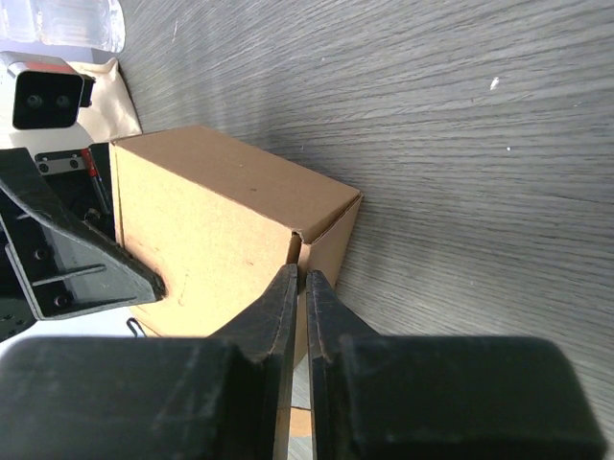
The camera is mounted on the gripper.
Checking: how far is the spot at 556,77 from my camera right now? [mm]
111 millimetres.
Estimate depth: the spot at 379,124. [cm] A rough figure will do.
17 centimetres.
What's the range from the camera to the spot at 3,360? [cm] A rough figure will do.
3 centimetres.
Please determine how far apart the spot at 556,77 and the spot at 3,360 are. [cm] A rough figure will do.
14 centimetres.
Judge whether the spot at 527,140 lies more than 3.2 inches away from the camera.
Yes.
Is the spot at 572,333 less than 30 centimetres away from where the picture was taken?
Yes.
